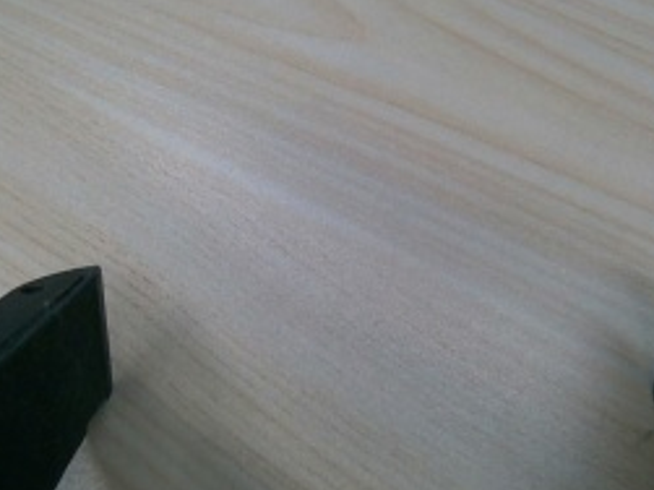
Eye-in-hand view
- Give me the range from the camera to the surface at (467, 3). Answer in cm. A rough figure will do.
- 14cm.
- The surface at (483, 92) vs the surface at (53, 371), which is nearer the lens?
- The surface at (53, 371).
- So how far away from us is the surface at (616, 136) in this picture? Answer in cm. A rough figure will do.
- 12cm.
